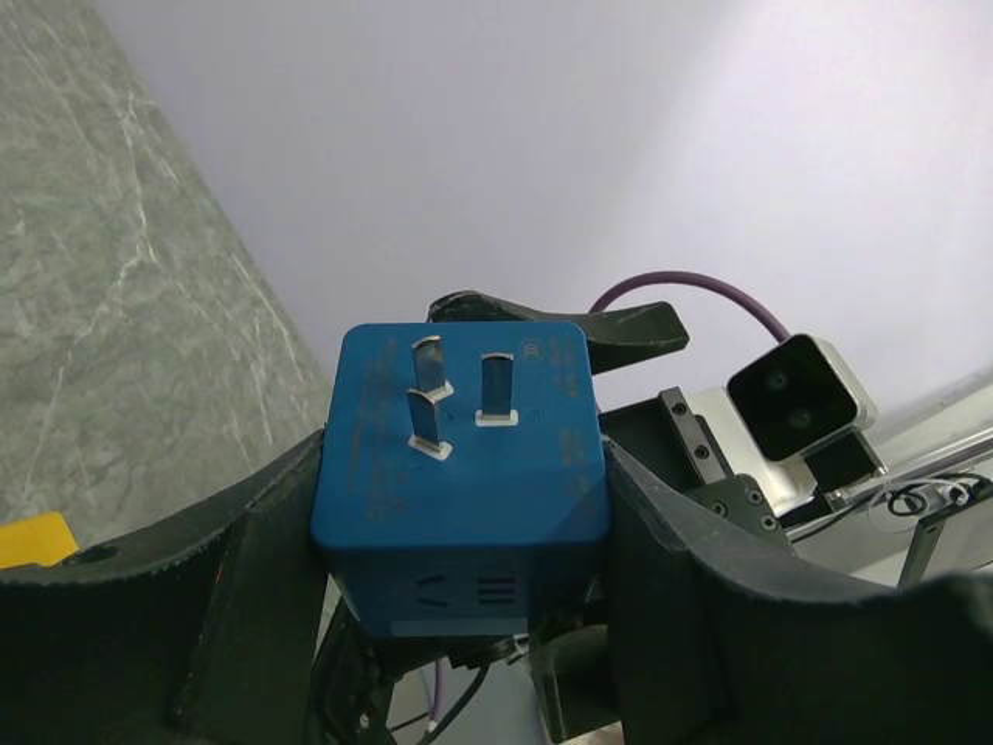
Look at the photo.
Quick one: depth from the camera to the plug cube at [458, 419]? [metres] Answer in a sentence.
The plug cube at [458, 419] has a depth from the camera of 0.130 metres.
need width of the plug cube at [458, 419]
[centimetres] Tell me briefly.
The plug cube at [458, 419] measures 5.7 centimetres across.
